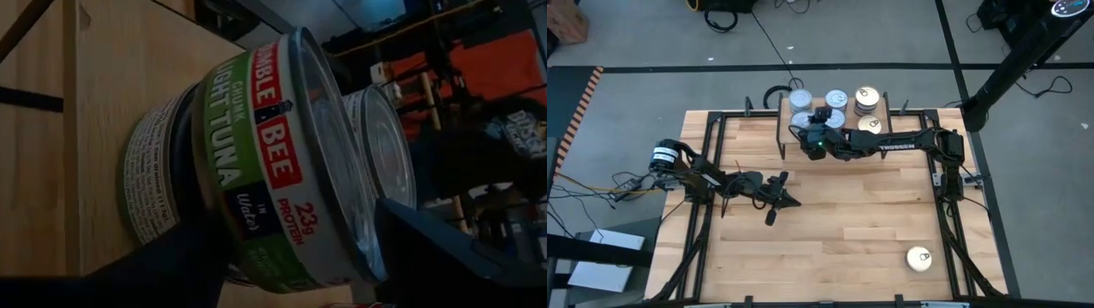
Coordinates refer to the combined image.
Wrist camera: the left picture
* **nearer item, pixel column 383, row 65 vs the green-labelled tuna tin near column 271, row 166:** the green-labelled tuna tin near column 271, row 166
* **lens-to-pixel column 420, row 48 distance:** 234.3 cm
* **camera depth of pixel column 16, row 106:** 22.5 cm
